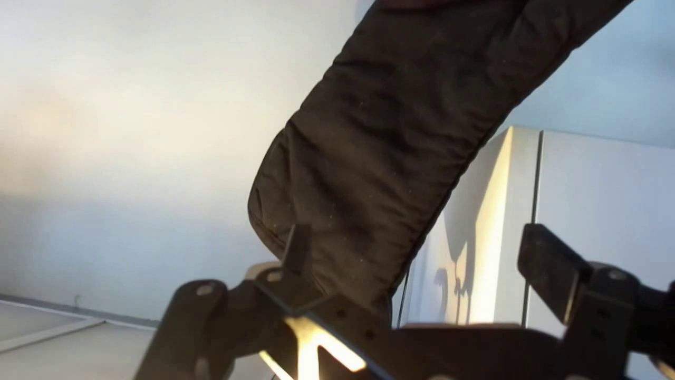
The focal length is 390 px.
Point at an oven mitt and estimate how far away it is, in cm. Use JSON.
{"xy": [374, 148], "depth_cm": 27.1}
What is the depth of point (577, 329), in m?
0.083
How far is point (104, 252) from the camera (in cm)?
58.3
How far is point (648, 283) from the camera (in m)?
0.251
